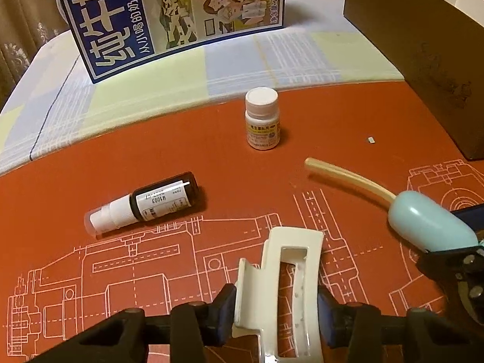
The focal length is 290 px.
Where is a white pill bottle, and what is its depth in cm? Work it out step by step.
Location: (261, 113)
Edge pixels: (245, 119), (279, 117)
Apparent size = √((279 − 245)² + (119 − 117)²) = 34 px
Actual size ≈ 2.5 cm
Depth = focal length × actual size ÷ apparent size = 290 × 2.5 ÷ 34 = 21.3 cm
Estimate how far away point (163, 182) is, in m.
0.187
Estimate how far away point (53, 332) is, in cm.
15.1
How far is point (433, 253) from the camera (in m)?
0.161
